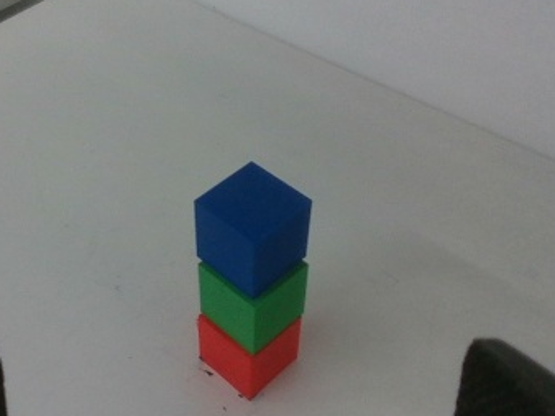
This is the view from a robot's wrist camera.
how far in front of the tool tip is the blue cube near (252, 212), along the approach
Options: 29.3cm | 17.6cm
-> 29.3cm
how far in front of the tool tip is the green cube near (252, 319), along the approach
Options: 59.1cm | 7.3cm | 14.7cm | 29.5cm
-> 29.5cm
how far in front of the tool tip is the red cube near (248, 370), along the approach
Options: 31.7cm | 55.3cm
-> 31.7cm
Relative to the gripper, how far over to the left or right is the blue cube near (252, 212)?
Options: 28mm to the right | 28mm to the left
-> 28mm to the right
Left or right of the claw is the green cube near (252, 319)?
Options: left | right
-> right
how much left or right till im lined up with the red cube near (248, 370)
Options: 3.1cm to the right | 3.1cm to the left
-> 3.1cm to the right
